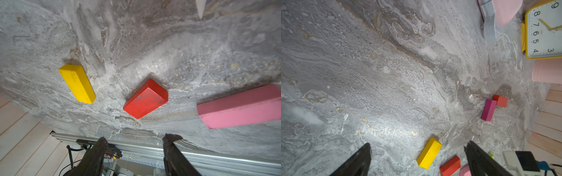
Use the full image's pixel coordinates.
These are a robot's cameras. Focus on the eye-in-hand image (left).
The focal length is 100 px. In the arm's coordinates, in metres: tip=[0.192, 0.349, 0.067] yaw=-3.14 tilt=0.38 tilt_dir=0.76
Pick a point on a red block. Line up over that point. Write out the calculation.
Red block: at (145, 99)
Where the gripper would land: (144, 107)
Gap right in the image ≈ 0.000 m
Gap up in the image ≈ 0.015 m
Image right, in the arm's axes = (cos(yaw), sin(yaw)) = (cos(-3.14), sin(-3.14)) = (-1.000, -0.002)
Image up, in the arm's axes = (-sin(yaw), cos(yaw)) = (0.002, -1.000)
Move = gap right × image right + gap up × image up = 0.000 × (-1.000, -0.002) + 0.015 × (0.002, -1.000) = (0.000, -0.015) m
New position = tip + move = (0.192, 0.349) + (0.000, -0.015) = (0.192, 0.334) m
Length of the move = √(0.000² + (-0.015)²) = 0.015 m
Lined up to begin with (within 0.02 m)? 0.015 < 0.02, so yes
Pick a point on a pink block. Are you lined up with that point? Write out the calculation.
Pink block: at (240, 106)
Where the gripper would land: (144, 107)
Gap right in the image ≈ 0.085 m
Gap up in the image ≈ 0.031 m
Image right, in the arm's axes = (cos(yaw), sin(yaw)) = (cos(-3.14), sin(-3.14)) = (-1.000, -0.002)
Image up, in the arm's axes = (-sin(yaw), cos(yaw)) = (0.002, -1.000)
Move = gap right × image right + gap up × image up = 0.085 × (-1.000, -0.002) + 0.031 × (0.002, -1.000) = (-0.085, -0.031) m
New position = tip + move = (0.192, 0.349) + (-0.085, -0.031) = (0.107, 0.318) m
Length of the move = √((-0.085)² + (-0.031)²) = 0.090 m
Lined up (within 0.02 m)? 0.090 ≥ 0.02, so no
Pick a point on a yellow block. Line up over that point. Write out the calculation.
Yellow block: at (77, 84)
Where the gripper would land: (144, 107)
Gap right in the image ≈ -0.094 m
Gap up in the image ≈ 0.015 m
Image right, in the arm's axes = (cos(yaw), sin(yaw)) = (cos(-3.14), sin(-3.14)) = (-1.000, -0.002)
Image up, in the arm's axes = (-sin(yaw), cos(yaw)) = (0.002, -1.000)
Move = gap right × image right + gap up × image up = -0.094 × (-1.000, -0.002) + 0.015 × (0.002, -1.000) = (0.094, -0.015) m
New position = tip + move = (0.192, 0.349) + (0.094, -0.015) = (0.286, 0.334) m
Length of the move = √(0.094² + (-0.015)²) = 0.095 m
Lined up to begin with (within 0.02 m)? 0.095 ≥ 0.02, so no
